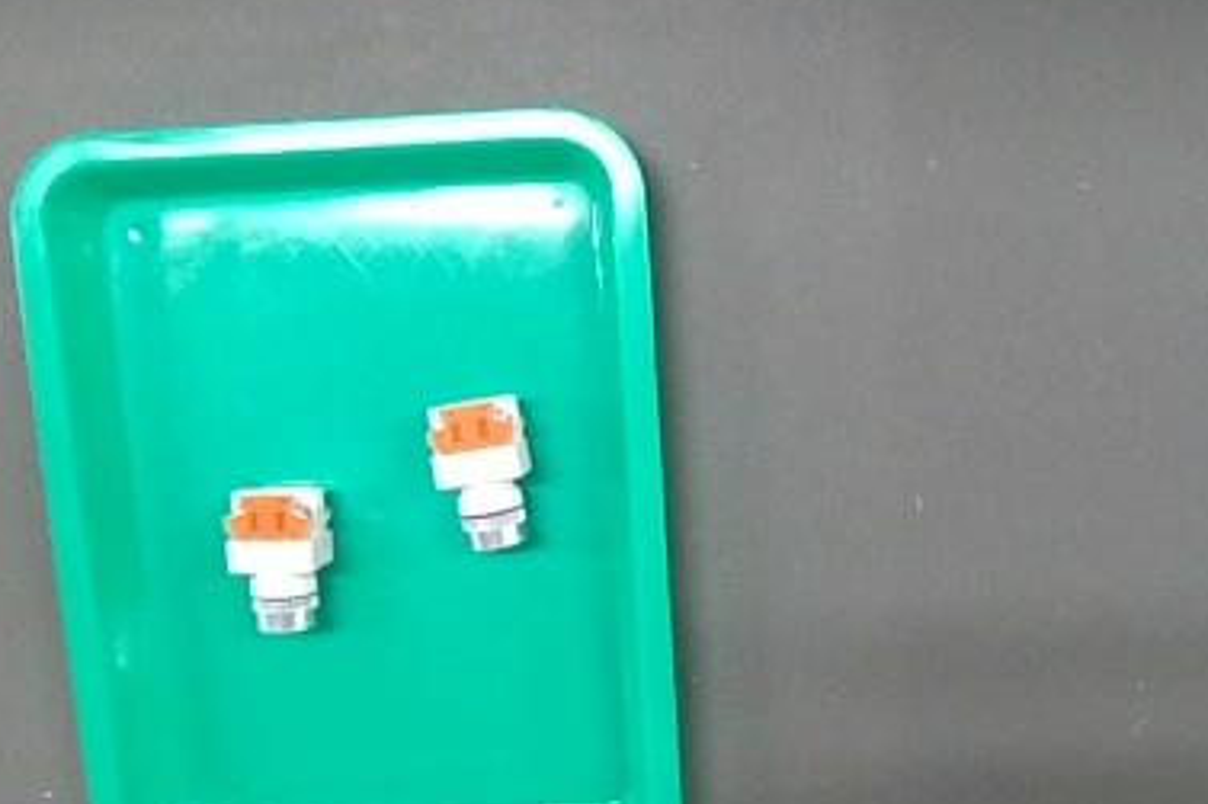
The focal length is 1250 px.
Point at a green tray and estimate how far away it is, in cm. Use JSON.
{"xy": [257, 296], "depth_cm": 54.3}
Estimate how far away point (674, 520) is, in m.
0.557
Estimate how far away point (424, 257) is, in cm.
53.9
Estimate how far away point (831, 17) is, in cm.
52.1
